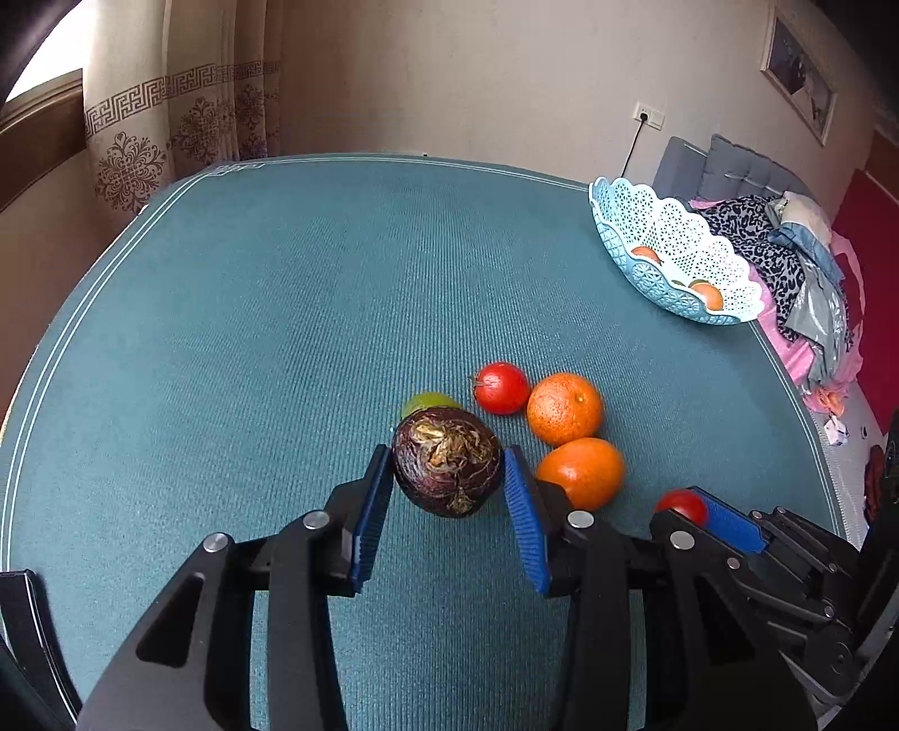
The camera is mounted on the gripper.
- If a robot used the dark brown fruit at (448, 457)'s position as its estimate of where the small orange fruit at (588, 468) is, which way would that estimate be off in the image, left or right?
- Left.
- For someone standing in front of the camera and facing it, is the pale blue lattice basket at (629, 214) to their right or left?
- Left.
- Of the two upright gridlines in a rule-of-thirds overlay, which one, right or left, is more distant from the pale blue lattice basket at (629, 214)?
- Left.
- With x growing to the right, is centre_x minus the small orange fruit at (588, 468)'s x less than zero?
- Yes.
